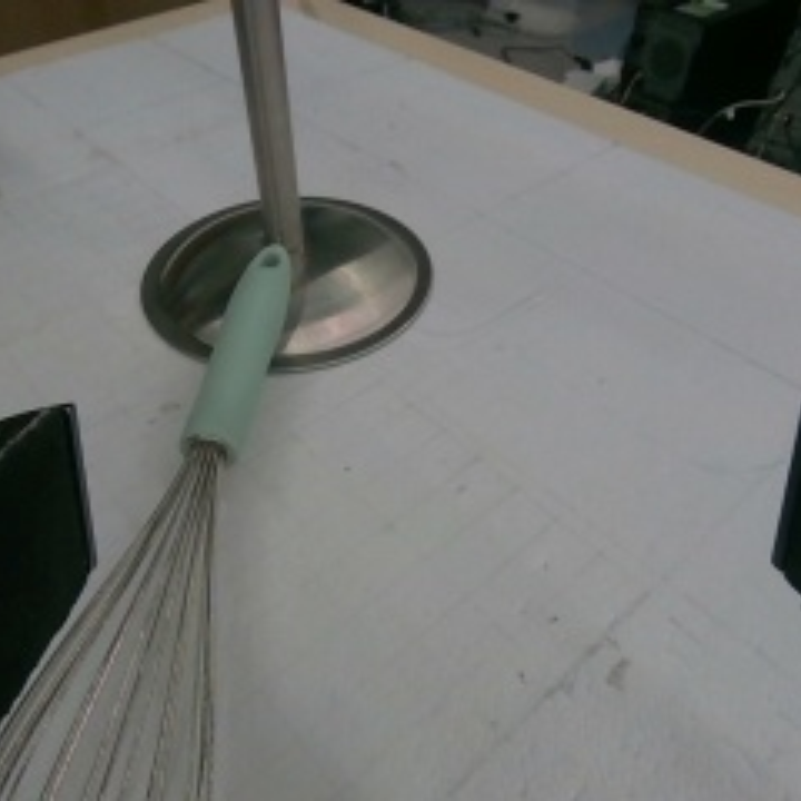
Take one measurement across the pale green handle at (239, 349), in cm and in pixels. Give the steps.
True size ≈ 2.1 cm
Edge pixels: (218, 342), (268, 359)
Size in pixels = √((268 - 218)² + (359 - 342)²) = 53 px
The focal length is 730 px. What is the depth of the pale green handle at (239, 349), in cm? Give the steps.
Distance from the camera = focal length × true size / size in pixels = 730 × 2.1 / 53 = 28.9 cm
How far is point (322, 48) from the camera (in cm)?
59.0
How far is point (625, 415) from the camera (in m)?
0.293
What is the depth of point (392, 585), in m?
0.244
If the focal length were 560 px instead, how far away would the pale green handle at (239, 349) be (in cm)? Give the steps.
Distance from the camera = focal length × true size / size in pixels = 560 × 2.1 / 53 = 22.2 cm
